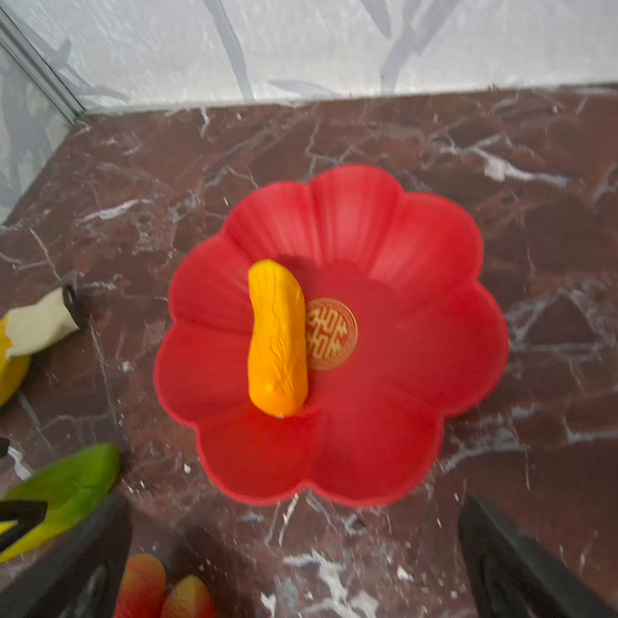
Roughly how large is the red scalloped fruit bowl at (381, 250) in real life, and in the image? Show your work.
Actual size: about 24.4 cm
Edges: (215, 483), (437, 196)
Size in the image = sqrt((437 - 215)^2 + (483 - 196)^2) = 363 px
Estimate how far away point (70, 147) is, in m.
0.59
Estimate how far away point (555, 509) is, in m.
0.21
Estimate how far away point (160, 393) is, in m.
0.26
